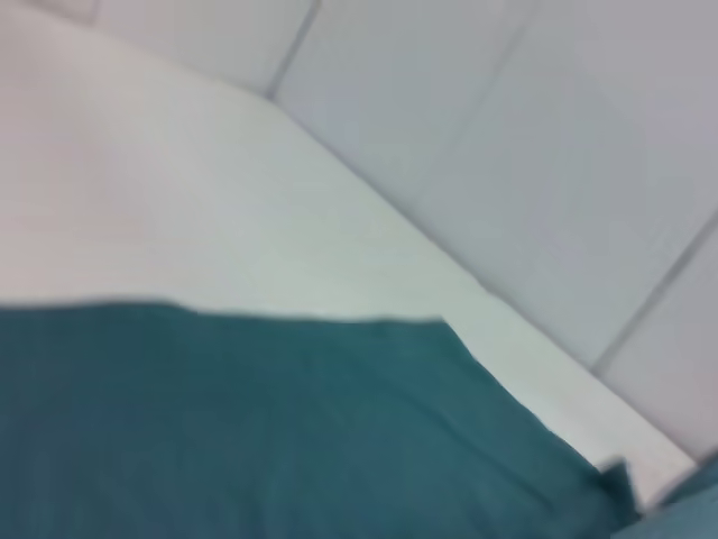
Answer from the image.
From where the picture was taken, pixel [634, 81] is about 91.3 centimeters away.
The direct distance between pixel [590, 226] and pixel [473, 274] works out to 18.0 centimeters.
From pixel [122, 165] to pixel [634, 56] it is 67.6 centimeters.
The camera sees pixel [590, 226] at a depth of 93.6 centimeters.
From the viewpoint of this photo, pixel [473, 274] is 102.6 centimeters away.
From where the picture was taken, pixel [634, 56] is about 91.3 centimeters away.
The z-distance from the camera to pixel [275, 464] is 37.5 centimeters.
